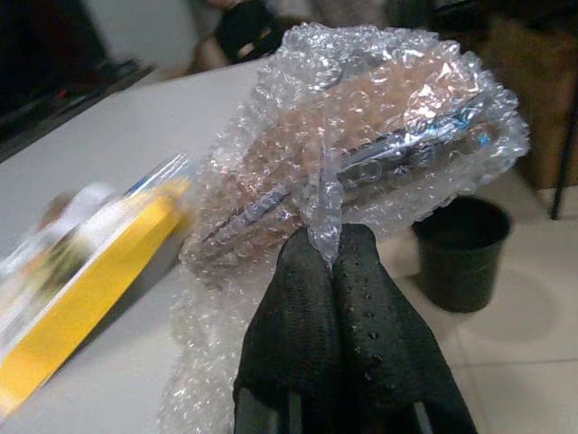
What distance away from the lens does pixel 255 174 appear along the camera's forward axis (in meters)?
0.116

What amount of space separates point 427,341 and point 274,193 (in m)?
0.063

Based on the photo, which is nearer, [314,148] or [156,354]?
[314,148]

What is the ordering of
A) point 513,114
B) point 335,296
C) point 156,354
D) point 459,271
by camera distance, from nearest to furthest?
1. point 335,296
2. point 513,114
3. point 156,354
4. point 459,271

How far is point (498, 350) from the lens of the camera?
879 millimetres

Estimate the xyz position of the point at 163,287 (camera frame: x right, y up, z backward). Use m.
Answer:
(-0.104, -0.057, -0.298)

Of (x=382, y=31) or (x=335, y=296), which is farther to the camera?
(x=382, y=31)

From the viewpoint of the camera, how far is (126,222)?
299 millimetres

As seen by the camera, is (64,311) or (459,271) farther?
(459,271)

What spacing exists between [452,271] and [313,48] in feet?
2.870

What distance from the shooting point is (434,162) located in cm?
9.7

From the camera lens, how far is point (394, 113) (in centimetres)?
9.6

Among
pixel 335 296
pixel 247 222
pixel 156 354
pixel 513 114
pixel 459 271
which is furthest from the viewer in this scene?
pixel 459 271

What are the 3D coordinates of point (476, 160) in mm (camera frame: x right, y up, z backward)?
(48, 15, -96)

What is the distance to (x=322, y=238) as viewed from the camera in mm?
91

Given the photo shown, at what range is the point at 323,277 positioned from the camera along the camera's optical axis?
0.241 ft

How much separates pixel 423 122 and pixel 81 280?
27.6cm

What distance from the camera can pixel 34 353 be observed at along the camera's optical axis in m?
0.263

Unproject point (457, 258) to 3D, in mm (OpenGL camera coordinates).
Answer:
(380, -95, -844)

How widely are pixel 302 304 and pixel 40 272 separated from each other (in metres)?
0.309

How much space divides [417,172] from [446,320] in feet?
3.229

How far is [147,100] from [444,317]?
3.061ft

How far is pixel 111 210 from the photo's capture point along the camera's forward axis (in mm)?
325
